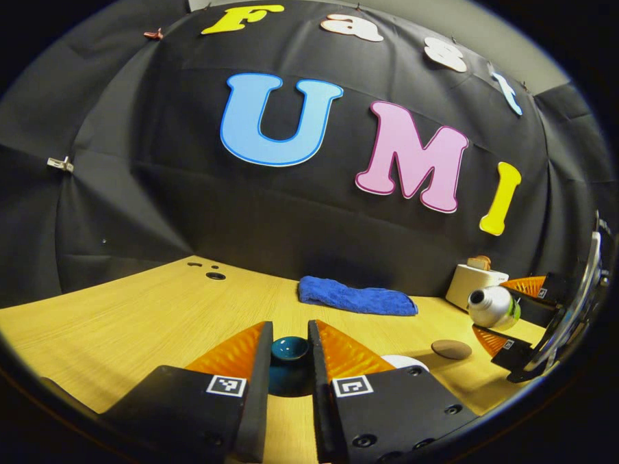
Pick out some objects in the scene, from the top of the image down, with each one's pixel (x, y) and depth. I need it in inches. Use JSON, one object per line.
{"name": "blue letter U", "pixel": [241, 134], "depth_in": 21.7}
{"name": "pink letter M", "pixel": [397, 137], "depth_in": 21.3}
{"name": "blue towel", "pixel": [311, 290], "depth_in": 20.9}

